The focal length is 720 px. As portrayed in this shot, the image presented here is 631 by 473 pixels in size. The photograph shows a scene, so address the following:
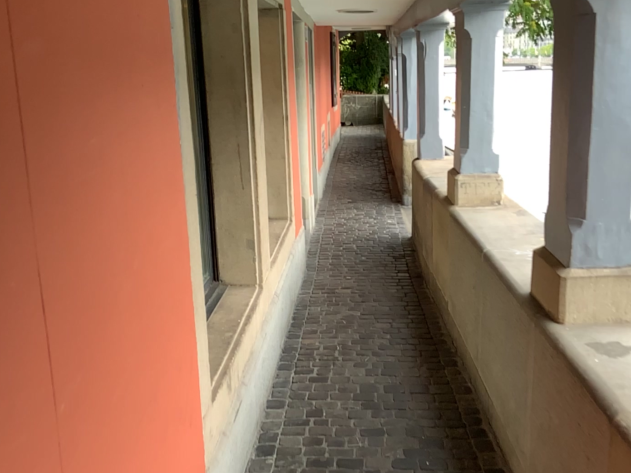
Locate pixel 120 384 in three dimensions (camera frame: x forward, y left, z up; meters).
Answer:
(1.45, 0.39, -0.30)

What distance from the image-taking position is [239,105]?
3322mm

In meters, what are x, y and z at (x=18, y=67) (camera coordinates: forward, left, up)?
(1.04, 0.42, 0.24)

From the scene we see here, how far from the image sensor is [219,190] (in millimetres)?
3233

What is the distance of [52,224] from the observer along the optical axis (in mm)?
1145

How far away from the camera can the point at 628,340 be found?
6.91 ft

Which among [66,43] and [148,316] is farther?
[148,316]

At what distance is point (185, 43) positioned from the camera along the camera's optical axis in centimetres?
309

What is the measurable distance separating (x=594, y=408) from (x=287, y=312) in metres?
2.94

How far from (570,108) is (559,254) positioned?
0.47m

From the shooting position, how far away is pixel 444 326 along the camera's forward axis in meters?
4.21

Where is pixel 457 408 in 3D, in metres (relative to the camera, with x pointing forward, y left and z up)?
(3.23, -0.64, -0.77)

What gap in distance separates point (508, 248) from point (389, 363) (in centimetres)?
100

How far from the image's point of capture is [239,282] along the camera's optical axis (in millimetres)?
3299

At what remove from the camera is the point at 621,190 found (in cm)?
222

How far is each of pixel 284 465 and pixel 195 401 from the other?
86 cm

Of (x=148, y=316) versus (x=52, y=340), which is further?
(x=148, y=316)

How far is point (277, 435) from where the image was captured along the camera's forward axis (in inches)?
119

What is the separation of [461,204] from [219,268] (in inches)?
67.7

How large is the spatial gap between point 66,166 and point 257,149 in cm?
234
